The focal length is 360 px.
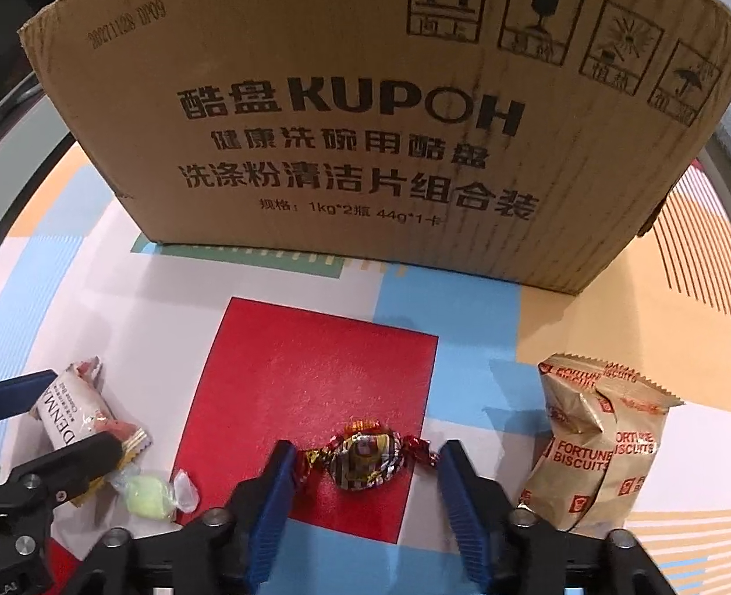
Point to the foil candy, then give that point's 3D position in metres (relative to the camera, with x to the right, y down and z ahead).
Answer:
[366, 455], at (0.000, 0.052, 0.110)

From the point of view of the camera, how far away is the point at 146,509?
105 millimetres

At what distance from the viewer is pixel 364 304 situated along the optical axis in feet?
0.520

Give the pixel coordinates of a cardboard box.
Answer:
(363,126)

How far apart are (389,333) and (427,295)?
2.5cm

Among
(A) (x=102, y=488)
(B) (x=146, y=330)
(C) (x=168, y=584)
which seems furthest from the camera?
(B) (x=146, y=330)

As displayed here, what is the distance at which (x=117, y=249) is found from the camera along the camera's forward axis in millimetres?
188

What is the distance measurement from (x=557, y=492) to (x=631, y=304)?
0.405ft

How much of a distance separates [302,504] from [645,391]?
5.22 inches

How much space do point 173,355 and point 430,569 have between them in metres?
0.144

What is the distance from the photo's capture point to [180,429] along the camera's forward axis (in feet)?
0.433

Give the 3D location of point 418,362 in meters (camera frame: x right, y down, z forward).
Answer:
(0.022, 0.026, 0.144)

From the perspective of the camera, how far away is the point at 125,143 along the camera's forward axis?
110 millimetres

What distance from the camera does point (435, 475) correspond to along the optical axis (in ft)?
0.396

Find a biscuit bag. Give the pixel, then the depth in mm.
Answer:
[599, 446], 83 mm

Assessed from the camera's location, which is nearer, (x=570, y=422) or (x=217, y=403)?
(x=570, y=422)

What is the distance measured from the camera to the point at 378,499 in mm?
117

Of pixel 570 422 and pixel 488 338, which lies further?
pixel 488 338

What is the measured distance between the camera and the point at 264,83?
0.088 m

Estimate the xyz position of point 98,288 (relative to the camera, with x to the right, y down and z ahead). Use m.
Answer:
(-0.162, -0.012, 0.174)
